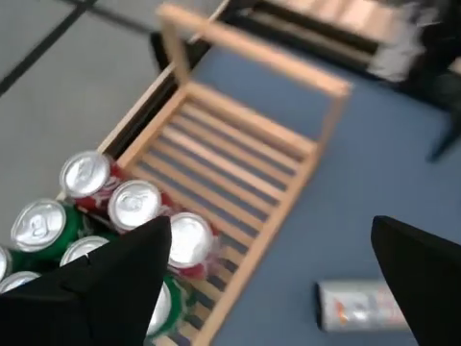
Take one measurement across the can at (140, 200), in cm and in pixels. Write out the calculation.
Physical size ≈ 6.0 cm
Edge pixels: (109, 213), (163, 192)
Apparent size = √((163 − 109)² + (213 − 192)²) = 58 px
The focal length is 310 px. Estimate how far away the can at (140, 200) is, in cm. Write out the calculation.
Distance from the camera = focal length × physical size / apparent size = 310 × 6.0 / 58 = 32.1 cm
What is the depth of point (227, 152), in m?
0.480
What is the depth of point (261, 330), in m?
0.386
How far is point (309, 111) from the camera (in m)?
0.518
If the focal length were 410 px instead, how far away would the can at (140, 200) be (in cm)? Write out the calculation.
Distance from the camera = focal length × physical size / apparent size = 410 × 6.0 / 58 = 42.4 cm
